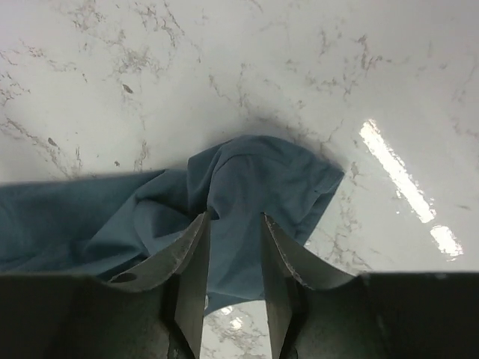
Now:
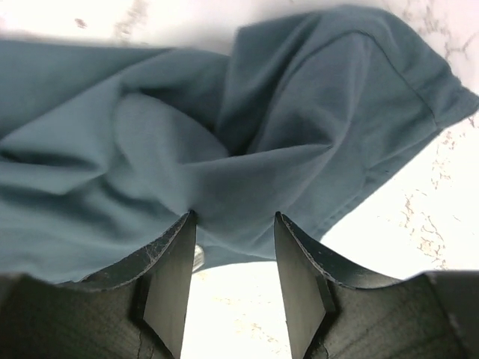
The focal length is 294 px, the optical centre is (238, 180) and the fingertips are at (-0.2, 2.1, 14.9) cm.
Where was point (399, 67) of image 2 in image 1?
[285, 162]
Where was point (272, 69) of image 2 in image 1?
[207, 177]
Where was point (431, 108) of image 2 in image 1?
[310, 183]
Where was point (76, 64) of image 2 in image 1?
[116, 188]
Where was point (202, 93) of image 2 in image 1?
[179, 194]
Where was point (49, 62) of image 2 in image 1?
[103, 188]
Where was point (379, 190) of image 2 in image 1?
[311, 238]
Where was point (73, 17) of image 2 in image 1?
[113, 160]
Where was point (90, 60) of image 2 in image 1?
[122, 185]
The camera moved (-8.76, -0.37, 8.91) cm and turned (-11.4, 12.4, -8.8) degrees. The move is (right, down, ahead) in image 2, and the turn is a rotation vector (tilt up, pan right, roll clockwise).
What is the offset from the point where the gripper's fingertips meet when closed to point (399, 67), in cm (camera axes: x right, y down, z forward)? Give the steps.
Same point in image 1: (285, 162)
Lens distortion: small
Corrected for the turn = (285, 162) rotated by (11.4, -12.4, 8.8) degrees = (228, 105)
Parallax in x = 228 − 399 = -171 px
Pixels from centre = 228 − 238 = -10 px
Depth = (focal length × move right − pixels from centre × move ahead) / parallax = (294 × (-8.76) − (-10) × 8.91) / (-171) = (-2575.44 − (-89.1)) / (-171) = -2486.34 / (-171) = 14.5 cm
Right of the camera = (x − centre x) × depth / focal length = (399 − 238) × 14.5 / 294 = 7.9 cm
Down from the camera = (y − centre y) × depth / focal length = (67 − 180) × 14.5 / 294 = -5.6 cm
From the fingertips = (right, down, depth) − fingertips = (7.9, -5.6, 14.5) − (-0.2, 2.1, 14.9) = (8.1, -7.7, -0.4) cm
Would closing now pinch that exact spot? no
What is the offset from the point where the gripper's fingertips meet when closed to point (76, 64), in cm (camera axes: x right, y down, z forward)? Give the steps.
Same point in image 1: (116, 188)
Lens distortion: small
Corrected for the turn = (116, 188) rotated by (11.4, -12.4, 8.8) degrees = (34, 99)
Parallax in x = 34 − 76 = -42 px
Pixels from centre = 34 − 238 = -204 px
Depth = (focal length × move right − pixels from centre × move ahead) / parallax = (294 × (-8.76) − (-204) × 8.91) / (-42) = (-2575.44 − (-1817.64)) / (-42) = -757.8 / (-42) = 18.0 cm
Right of the camera = (x − centre x) × depth / focal length = (76 − 238) × 18.0 / 294 = -9.9 cm
Down from the camera = (y − centre y) × depth / focal length = (64 − 180) × 18.0 / 294 = -7.1 cm
From the fingertips = (right, down, depth) − fingertips = (-9.9, -7.1, 18.0) − (-0.2, 2.1, 14.9) = (-9.7, -9.2, 3.1) cm
Would closing now pinch that exact spot? no
